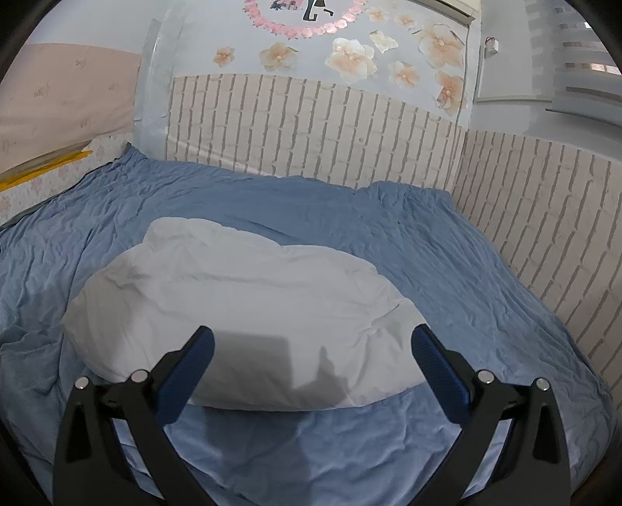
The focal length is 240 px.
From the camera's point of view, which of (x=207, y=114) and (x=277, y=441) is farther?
(x=207, y=114)

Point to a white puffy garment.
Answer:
(249, 311)

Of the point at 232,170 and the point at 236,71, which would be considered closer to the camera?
the point at 236,71

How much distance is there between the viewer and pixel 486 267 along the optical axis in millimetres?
749

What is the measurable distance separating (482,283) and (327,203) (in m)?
0.711

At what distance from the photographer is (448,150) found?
1.279m

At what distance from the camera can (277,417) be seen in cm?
25.4

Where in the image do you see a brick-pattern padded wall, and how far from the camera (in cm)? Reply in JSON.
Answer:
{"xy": [311, 129], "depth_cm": 121.6}

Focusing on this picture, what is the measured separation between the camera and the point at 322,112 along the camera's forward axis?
1.159 metres

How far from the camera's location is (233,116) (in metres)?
1.141

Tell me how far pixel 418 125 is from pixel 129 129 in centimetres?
178.7

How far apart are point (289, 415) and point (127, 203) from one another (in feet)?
2.686

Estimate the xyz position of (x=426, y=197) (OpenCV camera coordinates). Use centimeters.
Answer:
(63.3, -33.7, 123.2)

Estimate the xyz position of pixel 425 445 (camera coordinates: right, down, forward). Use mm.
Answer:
(155, 259, 232)

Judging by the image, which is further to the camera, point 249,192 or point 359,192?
point 359,192

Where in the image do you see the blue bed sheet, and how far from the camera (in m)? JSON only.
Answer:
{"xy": [447, 273], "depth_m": 0.702}

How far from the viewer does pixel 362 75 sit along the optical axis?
102.0 centimetres

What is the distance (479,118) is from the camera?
3.403ft

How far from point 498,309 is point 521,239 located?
44.3cm

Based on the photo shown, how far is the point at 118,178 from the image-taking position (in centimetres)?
79.6
